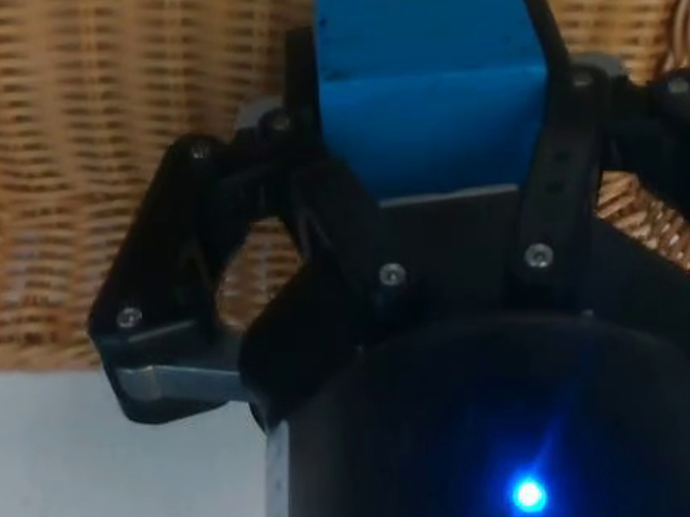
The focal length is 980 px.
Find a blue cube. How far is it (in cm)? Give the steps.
Pixel: (426, 74)
Edge pixels: (318, 94), (546, 71)
Size in pixels = √((546 - 318)² + (94 - 71)²) = 229 px
Actual size ≈ 4.2 cm
Distance from the camera = focal length · actual size / size in pixels = 980 · 4.2 / 229 = 18.0 cm
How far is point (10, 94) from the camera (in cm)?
30.2
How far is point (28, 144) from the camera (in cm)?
31.3
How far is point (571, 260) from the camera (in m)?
0.134
